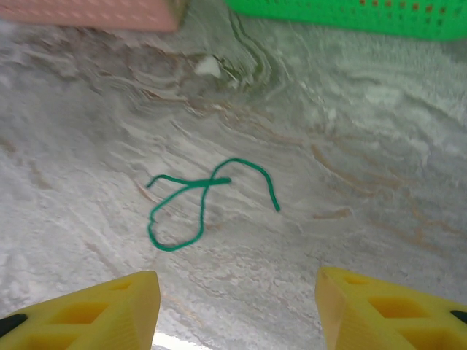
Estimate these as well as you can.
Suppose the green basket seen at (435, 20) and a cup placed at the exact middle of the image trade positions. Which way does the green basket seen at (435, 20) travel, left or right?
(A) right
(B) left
B
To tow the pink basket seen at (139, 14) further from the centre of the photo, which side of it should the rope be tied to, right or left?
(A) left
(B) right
A
